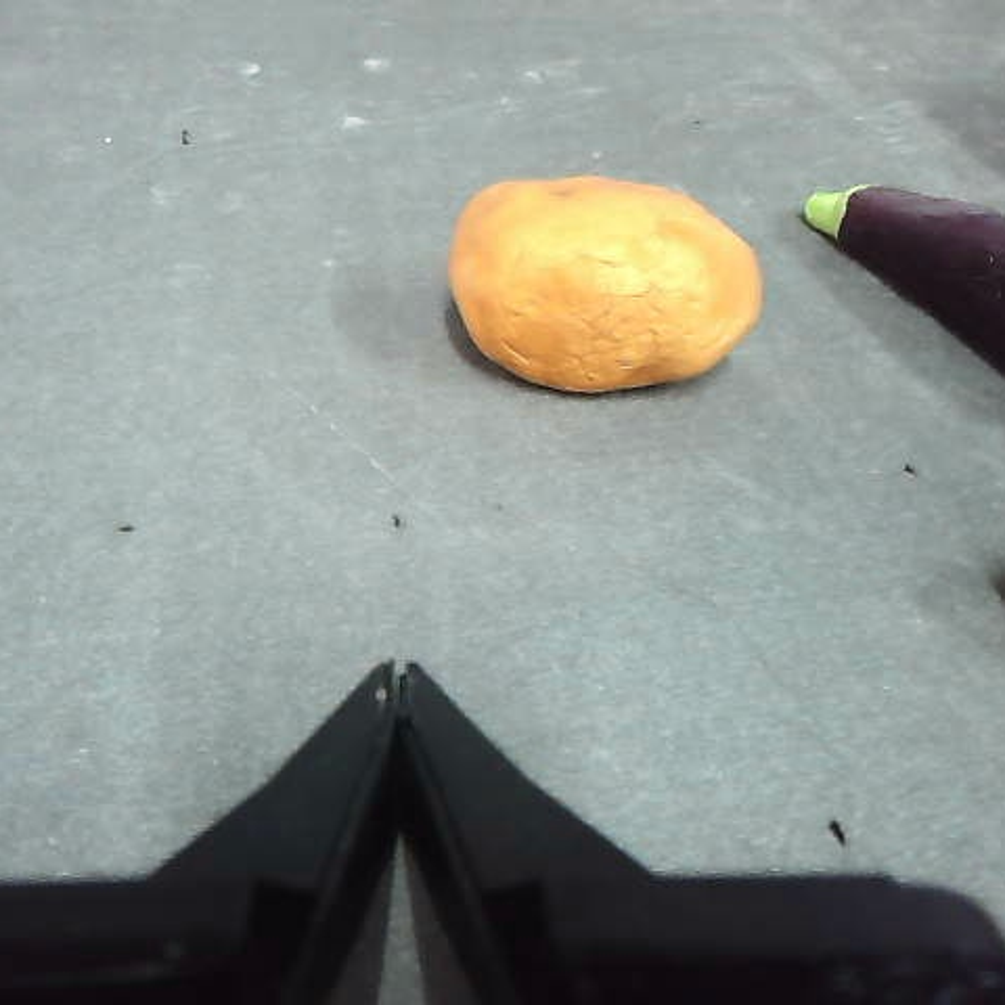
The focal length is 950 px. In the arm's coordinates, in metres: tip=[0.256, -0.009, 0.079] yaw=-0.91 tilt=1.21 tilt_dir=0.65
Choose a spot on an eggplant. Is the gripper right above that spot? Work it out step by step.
Eggplant: at (970, 262)
Going straight down, the gripper lands at: (397, 932)
Error right in the picture ≈ 0.189 m
Error up in the picture ≈ 0.204 m
Picture right, in the arm's axes = (cos(yaw), sin(yaw)) = (cos(-0.91), sin(-0.91)) = (0.614, -0.790)
Picture up, in the arm's axes = (-sin(yaw), cos(yaw)) = (0.790, 0.614)
Move = error right × picture right + error up × picture up = 0.189 × (0.614, -0.790) + 0.204 × (0.790, 0.614) = (0.277, -0.024) m
Target = tip + move = (0.256, -0.009) + (0.277, -0.024) = (0.533, -0.033) m
Length of the move = √(0.277² + (-0.024)²) = 0.278 m
Lined up (within 0.02 m)? 0.278 ≥ 0.02, so no
